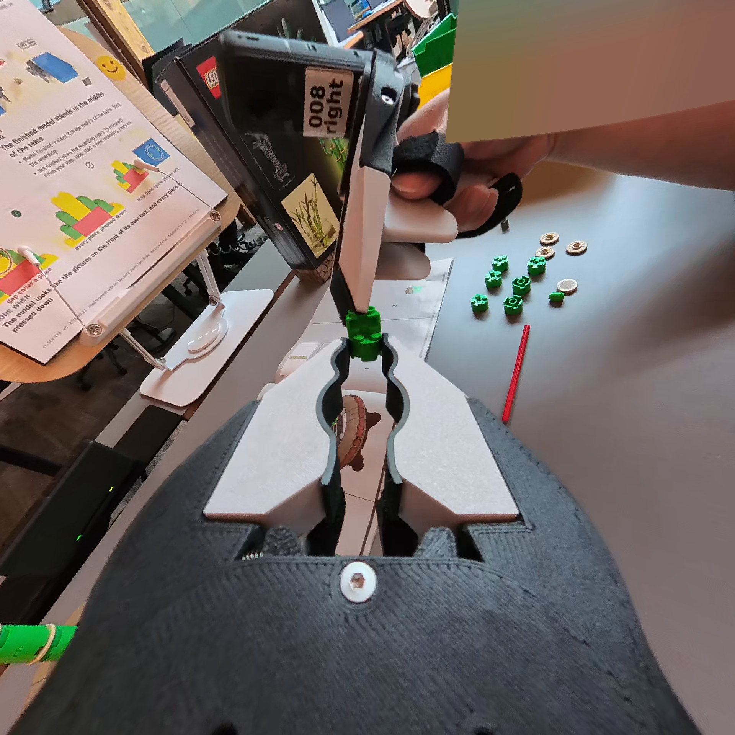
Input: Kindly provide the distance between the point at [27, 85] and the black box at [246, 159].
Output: roughly 20.6 cm
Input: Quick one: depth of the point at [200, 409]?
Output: roughly 39.5 cm
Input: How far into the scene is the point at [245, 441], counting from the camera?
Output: roughly 8.1 cm
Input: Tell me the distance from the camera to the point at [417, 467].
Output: roughly 7.3 cm
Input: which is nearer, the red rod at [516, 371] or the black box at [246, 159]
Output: the red rod
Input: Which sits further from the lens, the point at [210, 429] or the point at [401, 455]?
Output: the point at [210, 429]
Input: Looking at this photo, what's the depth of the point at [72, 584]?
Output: roughly 30.6 cm
